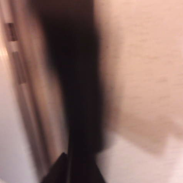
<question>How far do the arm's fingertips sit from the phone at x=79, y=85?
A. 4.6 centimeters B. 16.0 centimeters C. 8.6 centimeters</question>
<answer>A</answer>
